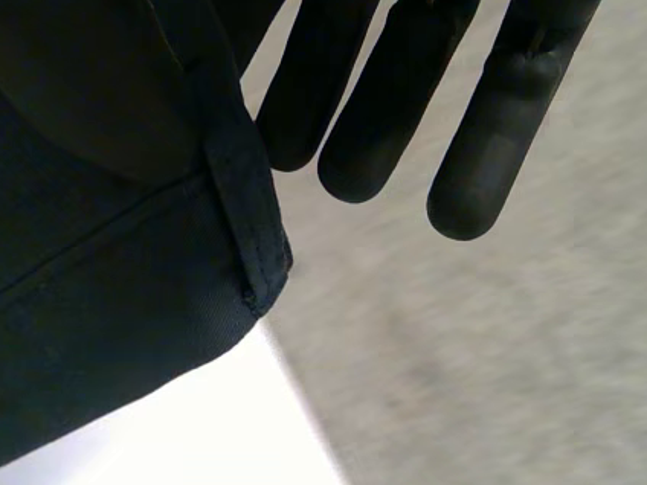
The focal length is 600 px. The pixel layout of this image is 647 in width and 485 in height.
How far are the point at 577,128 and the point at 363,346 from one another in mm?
329

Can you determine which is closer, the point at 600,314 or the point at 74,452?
the point at 74,452

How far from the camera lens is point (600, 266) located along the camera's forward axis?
61.6 cm

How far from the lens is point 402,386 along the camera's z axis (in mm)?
706

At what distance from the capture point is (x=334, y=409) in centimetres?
74.2

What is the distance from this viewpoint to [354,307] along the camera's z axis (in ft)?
2.344

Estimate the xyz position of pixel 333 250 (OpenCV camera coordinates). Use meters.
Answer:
(0.011, 0.009, 0.715)

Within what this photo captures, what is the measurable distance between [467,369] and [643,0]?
402 millimetres

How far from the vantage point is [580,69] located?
23.39 inches

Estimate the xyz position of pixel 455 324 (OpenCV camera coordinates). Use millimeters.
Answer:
(143, 89, 675)

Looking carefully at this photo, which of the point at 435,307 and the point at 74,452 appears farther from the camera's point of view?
the point at 435,307

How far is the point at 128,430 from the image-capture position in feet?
1.601

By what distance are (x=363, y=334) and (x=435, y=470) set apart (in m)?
0.172

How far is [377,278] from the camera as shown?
700 mm

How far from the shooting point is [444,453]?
699 millimetres

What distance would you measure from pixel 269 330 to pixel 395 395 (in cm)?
17.1

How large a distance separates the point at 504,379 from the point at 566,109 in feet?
0.942

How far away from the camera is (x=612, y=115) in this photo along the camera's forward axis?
59.1 cm

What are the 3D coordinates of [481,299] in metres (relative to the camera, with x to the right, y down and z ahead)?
(0.168, 0.061, 0.662)

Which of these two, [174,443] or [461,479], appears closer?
[174,443]

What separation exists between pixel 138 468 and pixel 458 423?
1.194 ft
